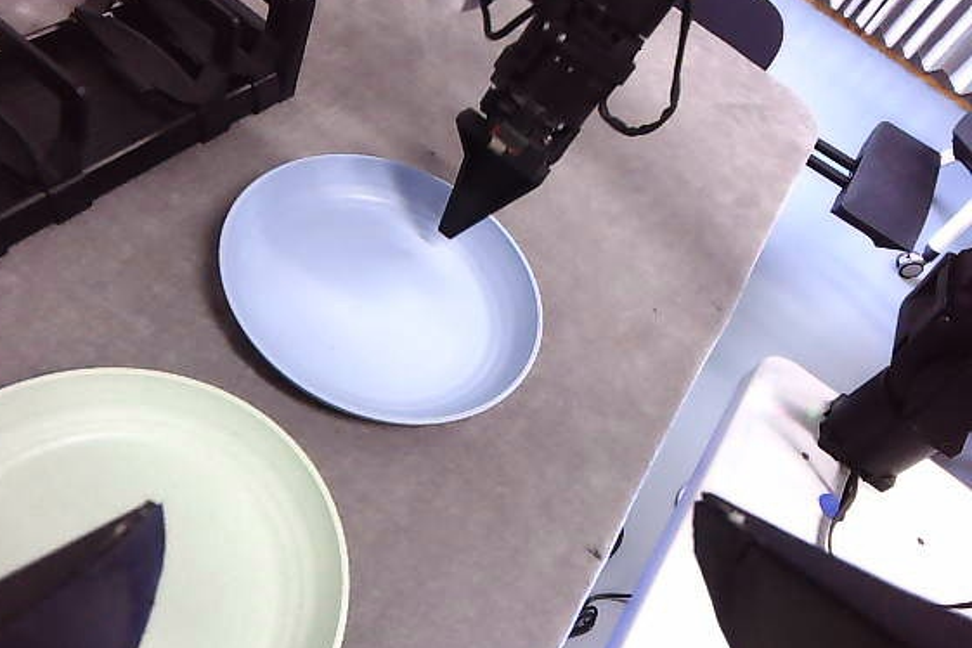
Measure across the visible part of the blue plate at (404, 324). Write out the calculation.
True size ≈ 20.0 cm
Edge pixels: (247, 190), (511, 389)
Size in pixels = √((511 − 247)² + (389 − 190)²) = 331 px
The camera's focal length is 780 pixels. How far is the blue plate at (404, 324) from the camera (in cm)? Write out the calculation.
Distance from the camera = focal length × true size / size in pixels = 780 × 20.0 / 331 = 47.1 cm
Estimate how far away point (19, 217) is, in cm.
41.5
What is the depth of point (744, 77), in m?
0.806
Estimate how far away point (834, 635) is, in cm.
9.2
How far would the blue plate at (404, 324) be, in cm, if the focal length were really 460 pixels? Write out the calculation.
Distance from the camera = focal length × true size / size in pixels = 460 × 20.0 / 331 = 27.8 cm
